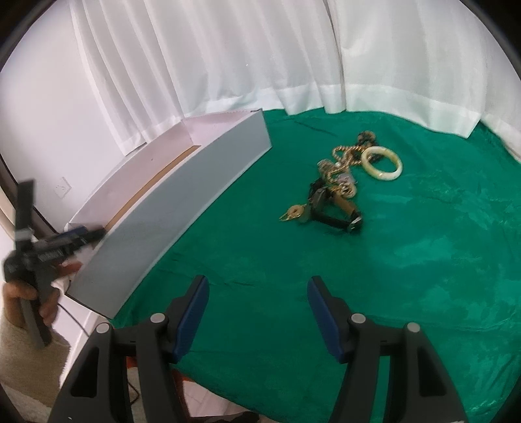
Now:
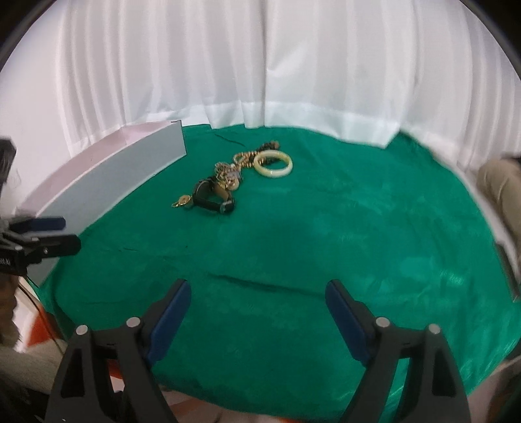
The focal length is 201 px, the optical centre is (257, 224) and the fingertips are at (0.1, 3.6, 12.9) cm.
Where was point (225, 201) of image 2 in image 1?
[353, 217]
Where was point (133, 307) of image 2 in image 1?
[268, 361]
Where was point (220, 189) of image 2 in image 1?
[339, 199]
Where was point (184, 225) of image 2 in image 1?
[306, 246]
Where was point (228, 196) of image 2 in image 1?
[353, 210]
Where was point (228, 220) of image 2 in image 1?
[360, 241]
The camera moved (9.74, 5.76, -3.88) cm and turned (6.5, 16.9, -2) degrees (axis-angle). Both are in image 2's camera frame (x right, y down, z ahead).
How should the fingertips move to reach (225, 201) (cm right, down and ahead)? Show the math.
Match in image 1: (353, 217)
Lens distortion: too large to triangulate
Estimated depth ≈ 31.6 cm
Right of the camera = (x − centre x) × depth / focal length = (225 − 257) × 31.6 / 201 = -5.0 cm
Down from the camera = (y − centre y) × depth / focal length = (201 − 224) × 31.6 / 201 = -3.6 cm
From the fingertips = (right, down, depth) − fingertips = (-5.0, -3.6, 31.6) − (0.1, 3.6, 12.9) = (-5.1, -7.2, 18.7) cm
Between the fingers? no
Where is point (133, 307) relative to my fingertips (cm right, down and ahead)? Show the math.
Match in image 1: (268, 361)
Lens distortion: large, but it has little effect on this depth
Corrected for the turn = (268, 361) rotated by (-6.5, -16.9, 2) degrees = (200, 402)
Shift in y = 402 − 307 = 95 px
Pixels from centre = 402 − 224 = 178 px
Depth = (focal length × move down − pixels from centre × move ahead) / shift = (201 × 5.76 − 178 × (-3.88)) / 95 = (1157.76 − (-690.64)) / 95 = 1848.4 / 95 = 19.5 cm
Right of the camera ≈ -15.0 cm
Down from the camera ≈ 10.1 cm
From the fingertips = (right, down, depth) − fingertips = (-15.0, 10.1, 19.5) − (0.1, 3.6, 12.9) = (-15.1, 6.5, 6.6) cm
Between the fingers? no
